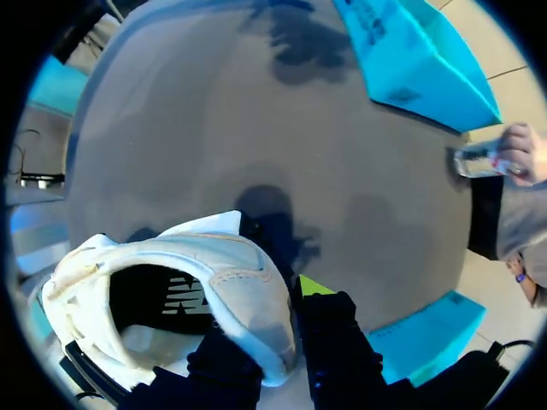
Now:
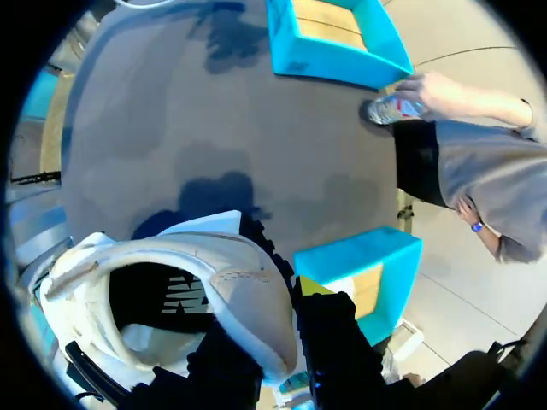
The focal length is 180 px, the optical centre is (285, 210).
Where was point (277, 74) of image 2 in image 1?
[371, 100]
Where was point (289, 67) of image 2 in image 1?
[393, 94]
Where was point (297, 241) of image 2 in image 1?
[371, 323]
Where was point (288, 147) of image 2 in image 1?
[386, 212]
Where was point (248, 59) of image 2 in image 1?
[331, 71]
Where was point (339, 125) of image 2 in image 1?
[434, 181]
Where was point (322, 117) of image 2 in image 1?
[421, 169]
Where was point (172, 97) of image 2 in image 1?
[214, 112]
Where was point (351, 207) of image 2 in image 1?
[430, 279]
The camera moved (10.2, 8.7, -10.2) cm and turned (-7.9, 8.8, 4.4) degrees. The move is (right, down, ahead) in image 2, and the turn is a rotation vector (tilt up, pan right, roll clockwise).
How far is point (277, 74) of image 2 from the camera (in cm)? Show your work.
Match in image 1: (371, 100)
Lens distortion: too large to triangulate
Estimated depth ≈ 30.7 cm
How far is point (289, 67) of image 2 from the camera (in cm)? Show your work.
Match in image 1: (393, 94)
Lens distortion: too large to triangulate
Estimated depth ≈ 27.5 cm
